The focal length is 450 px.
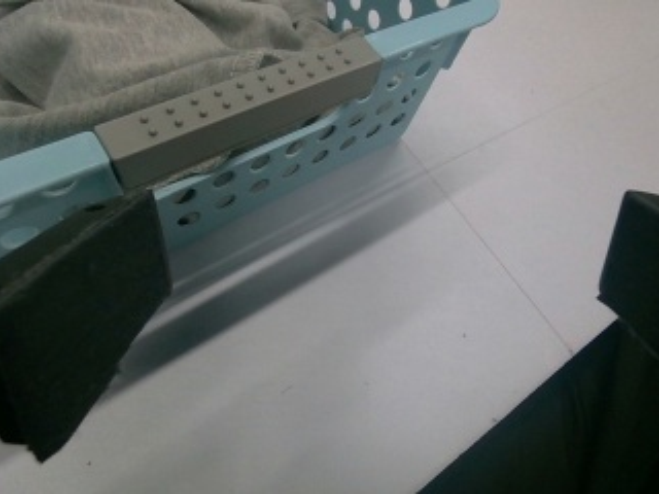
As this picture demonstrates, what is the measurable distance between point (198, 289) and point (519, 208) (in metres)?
0.157

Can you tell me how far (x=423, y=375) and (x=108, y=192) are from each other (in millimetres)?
128

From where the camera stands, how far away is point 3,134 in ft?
0.437

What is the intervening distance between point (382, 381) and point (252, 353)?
0.166 ft

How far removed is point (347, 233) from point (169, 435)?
0.339 ft

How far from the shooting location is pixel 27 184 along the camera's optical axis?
0.095m

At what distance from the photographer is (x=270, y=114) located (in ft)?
0.392

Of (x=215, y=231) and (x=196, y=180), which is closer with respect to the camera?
(x=196, y=180)

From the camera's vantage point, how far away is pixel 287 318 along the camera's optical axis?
0.177 m

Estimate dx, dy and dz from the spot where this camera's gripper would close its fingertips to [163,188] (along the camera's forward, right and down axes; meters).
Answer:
(0.035, -0.062, -0.014)

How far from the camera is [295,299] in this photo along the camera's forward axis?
0.181 meters

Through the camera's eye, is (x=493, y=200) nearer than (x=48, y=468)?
No

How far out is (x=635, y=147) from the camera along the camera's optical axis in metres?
0.254

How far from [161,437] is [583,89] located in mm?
294

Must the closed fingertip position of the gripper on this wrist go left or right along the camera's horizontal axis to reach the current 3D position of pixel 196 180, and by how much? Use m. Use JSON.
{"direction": "left", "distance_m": 0.052}

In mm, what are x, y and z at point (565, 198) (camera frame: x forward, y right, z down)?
(227, 124, -25)

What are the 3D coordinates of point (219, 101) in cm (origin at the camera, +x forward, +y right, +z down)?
(11.2, -2.7, -3.6)

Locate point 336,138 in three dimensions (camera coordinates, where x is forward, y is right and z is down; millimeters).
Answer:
(180, 3, -43)

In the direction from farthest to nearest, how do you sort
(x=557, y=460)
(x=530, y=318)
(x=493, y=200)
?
(x=493, y=200) → (x=530, y=318) → (x=557, y=460)

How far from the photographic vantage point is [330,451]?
158 mm

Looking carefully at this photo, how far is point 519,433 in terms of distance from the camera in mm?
171

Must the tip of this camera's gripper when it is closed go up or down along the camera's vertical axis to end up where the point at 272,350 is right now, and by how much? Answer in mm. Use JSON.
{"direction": "down", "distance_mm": 44}

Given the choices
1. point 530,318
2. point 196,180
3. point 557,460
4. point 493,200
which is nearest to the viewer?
point 196,180

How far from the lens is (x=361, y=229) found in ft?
0.657

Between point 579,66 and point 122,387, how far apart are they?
1.020ft

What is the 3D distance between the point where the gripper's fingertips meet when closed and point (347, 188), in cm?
10.4
